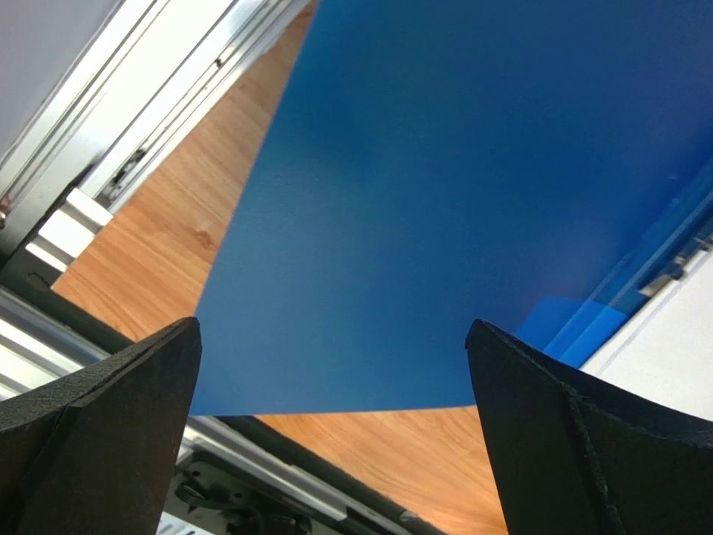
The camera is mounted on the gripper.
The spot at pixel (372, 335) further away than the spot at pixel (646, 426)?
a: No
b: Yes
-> b
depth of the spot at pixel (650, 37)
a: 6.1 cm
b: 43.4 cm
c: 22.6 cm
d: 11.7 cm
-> c
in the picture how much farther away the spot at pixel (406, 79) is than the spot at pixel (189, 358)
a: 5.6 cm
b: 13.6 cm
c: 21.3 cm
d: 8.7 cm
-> d
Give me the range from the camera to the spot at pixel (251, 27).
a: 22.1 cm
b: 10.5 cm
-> a
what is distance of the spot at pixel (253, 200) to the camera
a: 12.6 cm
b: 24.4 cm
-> b
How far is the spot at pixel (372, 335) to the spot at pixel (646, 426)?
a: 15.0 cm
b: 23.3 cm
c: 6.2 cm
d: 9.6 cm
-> b
